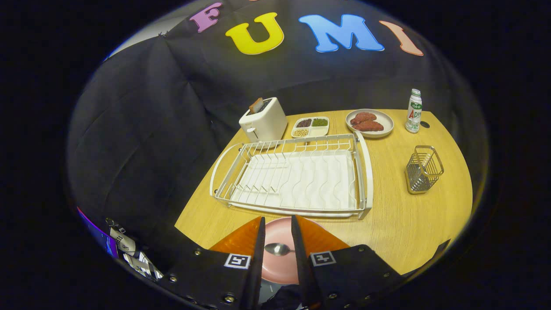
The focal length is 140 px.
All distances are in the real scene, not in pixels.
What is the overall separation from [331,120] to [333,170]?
33.3 centimetres

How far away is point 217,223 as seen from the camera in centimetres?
37.6

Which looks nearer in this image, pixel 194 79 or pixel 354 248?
pixel 354 248

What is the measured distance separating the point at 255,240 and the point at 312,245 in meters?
0.043

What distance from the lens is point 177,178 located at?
2.505 feet

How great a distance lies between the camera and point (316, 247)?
77mm

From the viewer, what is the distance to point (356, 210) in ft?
0.669

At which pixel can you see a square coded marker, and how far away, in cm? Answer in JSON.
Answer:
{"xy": [237, 261], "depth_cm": 5.7}

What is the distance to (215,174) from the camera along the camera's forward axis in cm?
58.0

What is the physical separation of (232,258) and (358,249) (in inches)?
3.05

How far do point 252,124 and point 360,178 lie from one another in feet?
1.291

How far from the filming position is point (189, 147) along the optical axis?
83.8 centimetres

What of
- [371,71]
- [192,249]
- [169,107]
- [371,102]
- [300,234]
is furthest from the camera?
[169,107]

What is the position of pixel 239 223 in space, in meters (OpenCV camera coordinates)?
(-0.101, 0.219, 0.352)

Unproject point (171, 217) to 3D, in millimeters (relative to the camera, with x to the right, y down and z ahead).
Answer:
(-701, 463, 686)

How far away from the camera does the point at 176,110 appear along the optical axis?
2.358 ft

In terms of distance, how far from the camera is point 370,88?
1.692 feet

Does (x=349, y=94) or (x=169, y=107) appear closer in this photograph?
(x=349, y=94)
